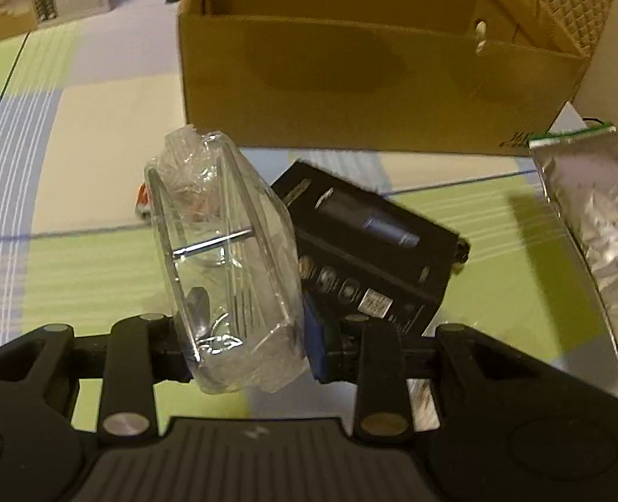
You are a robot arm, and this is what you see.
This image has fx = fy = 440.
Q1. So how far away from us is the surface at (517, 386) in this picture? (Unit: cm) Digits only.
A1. 7.2

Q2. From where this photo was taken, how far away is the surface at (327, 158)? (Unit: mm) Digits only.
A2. 362

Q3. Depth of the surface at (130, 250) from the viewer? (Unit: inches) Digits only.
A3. 11.6

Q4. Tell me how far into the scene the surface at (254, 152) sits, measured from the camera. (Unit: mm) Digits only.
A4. 353

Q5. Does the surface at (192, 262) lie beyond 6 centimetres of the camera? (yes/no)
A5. yes

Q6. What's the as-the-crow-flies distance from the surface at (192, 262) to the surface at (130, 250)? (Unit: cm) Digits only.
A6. 19.6

